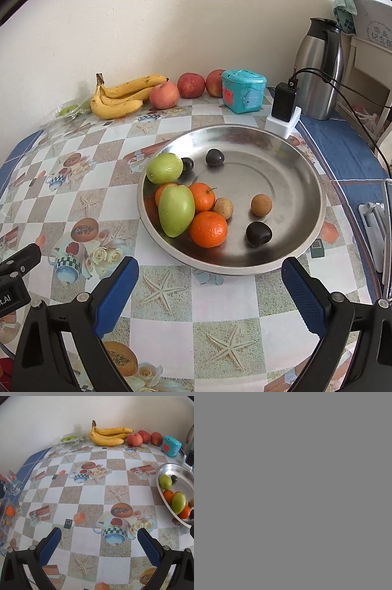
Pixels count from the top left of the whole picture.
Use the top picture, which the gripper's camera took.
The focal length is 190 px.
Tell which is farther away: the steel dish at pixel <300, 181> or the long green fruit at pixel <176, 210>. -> I think the steel dish.
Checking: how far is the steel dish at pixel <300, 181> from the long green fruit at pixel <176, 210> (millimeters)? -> It comes to 172 mm.
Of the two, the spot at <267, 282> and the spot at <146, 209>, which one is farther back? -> The spot at <146, 209> is the farther one.
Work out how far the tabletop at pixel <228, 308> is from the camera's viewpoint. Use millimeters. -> The depth is 154 mm.
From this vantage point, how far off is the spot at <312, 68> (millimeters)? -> It's 205 mm away.
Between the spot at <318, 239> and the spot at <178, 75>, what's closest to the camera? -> The spot at <318, 239> is closer to the camera.
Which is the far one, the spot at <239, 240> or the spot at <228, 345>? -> The farther one is the spot at <239, 240>.
